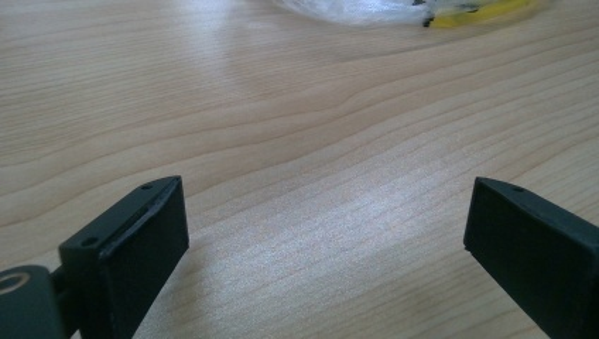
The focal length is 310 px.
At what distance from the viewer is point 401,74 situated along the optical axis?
17.6 cm

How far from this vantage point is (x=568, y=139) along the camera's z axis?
158mm

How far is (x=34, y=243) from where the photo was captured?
0.346 ft

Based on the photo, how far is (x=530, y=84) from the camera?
182mm

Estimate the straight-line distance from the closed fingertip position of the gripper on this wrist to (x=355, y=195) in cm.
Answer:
2.0

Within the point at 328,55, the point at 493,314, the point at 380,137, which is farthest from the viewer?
the point at 328,55

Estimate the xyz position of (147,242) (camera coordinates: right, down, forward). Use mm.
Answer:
(-35, 17, 70)

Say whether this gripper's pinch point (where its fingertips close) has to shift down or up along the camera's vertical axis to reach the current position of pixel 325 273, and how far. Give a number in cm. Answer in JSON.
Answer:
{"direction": "down", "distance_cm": 2.9}

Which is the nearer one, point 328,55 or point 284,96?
point 284,96

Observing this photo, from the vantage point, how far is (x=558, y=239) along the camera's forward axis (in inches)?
2.41

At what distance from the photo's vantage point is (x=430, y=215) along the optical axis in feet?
0.413

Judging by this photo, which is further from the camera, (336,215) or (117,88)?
(117,88)

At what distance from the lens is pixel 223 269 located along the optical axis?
107mm

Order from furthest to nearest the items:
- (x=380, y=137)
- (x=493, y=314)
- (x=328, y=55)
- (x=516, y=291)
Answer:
(x=328, y=55) > (x=380, y=137) > (x=493, y=314) > (x=516, y=291)

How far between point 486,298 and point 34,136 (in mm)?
191

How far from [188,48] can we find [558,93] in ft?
0.710

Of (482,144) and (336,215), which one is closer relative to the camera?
(336,215)

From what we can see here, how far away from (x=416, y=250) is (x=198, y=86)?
0.127 meters

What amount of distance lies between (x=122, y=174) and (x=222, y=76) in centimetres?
7.0

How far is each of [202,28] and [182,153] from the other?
93 mm

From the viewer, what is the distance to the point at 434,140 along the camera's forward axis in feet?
0.491

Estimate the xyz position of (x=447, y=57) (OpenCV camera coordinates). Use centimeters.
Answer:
(9.2, -7.0, 19.0)

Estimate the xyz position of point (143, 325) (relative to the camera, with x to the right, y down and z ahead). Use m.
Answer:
(-0.049, 0.049, 0.095)

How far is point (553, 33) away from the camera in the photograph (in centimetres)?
21.8

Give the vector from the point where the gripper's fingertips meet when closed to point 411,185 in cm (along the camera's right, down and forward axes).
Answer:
(3.9, 0.0, 2.0)

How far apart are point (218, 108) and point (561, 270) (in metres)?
0.137

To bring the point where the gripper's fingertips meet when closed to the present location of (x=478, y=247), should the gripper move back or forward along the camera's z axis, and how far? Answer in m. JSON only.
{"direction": "back", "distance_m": 0.027}
